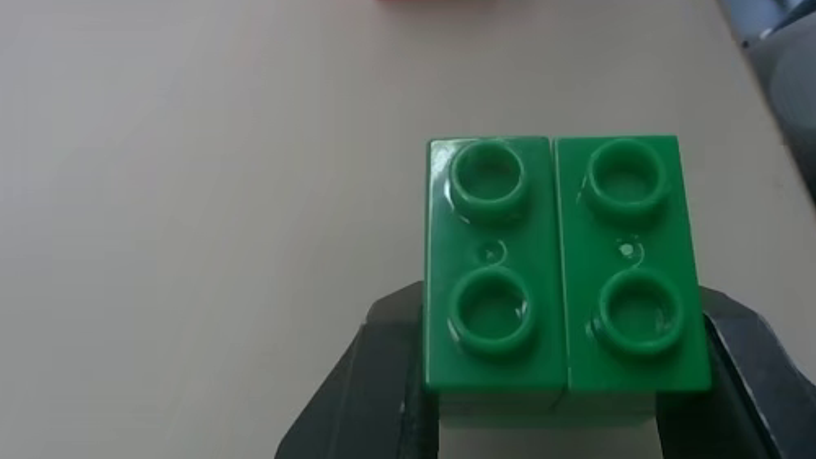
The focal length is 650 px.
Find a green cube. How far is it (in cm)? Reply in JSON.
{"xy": [493, 311], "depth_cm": 7.5}
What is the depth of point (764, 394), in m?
0.068
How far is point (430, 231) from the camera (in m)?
0.081
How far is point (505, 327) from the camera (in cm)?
7.4
